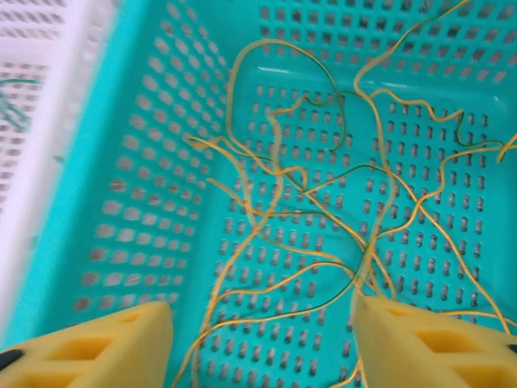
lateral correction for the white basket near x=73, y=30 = Left
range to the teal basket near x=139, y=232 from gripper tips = 9.3 cm
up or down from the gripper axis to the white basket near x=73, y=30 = Up
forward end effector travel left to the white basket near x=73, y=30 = 9.0 cm
